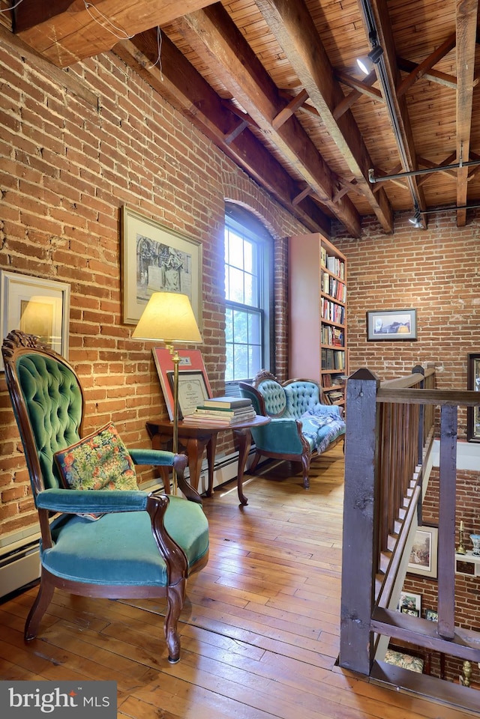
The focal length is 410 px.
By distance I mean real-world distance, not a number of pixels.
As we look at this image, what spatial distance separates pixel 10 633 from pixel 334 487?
267 centimetres

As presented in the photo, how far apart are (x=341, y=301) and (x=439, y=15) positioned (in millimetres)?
3620

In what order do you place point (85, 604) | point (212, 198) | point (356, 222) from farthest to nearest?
point (356, 222)
point (212, 198)
point (85, 604)

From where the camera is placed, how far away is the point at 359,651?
4.87ft

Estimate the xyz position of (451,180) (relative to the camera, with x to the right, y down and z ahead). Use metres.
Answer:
(2.74, -2.33, 5.36)

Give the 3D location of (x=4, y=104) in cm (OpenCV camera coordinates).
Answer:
(-109, -118, 191)

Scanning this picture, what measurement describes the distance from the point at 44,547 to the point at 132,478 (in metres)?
0.47

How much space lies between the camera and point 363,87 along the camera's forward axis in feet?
10.1

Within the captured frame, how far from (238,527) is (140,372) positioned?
1235mm

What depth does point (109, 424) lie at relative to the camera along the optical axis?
6.73 feet

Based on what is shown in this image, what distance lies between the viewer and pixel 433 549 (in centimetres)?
559

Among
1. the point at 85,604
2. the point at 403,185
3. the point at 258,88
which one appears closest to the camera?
the point at 85,604

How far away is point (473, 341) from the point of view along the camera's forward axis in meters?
5.92

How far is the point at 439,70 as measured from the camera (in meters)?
3.25

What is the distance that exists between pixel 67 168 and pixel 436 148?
13.5 feet

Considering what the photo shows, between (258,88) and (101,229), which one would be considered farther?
(258,88)

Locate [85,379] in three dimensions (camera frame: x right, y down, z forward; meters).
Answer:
(-0.89, 0.11, 2.37)

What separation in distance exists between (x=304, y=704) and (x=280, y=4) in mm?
3116

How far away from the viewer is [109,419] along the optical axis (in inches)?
100

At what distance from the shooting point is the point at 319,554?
239cm

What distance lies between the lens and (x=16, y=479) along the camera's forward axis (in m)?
1.98

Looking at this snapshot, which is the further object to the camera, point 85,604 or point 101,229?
point 101,229
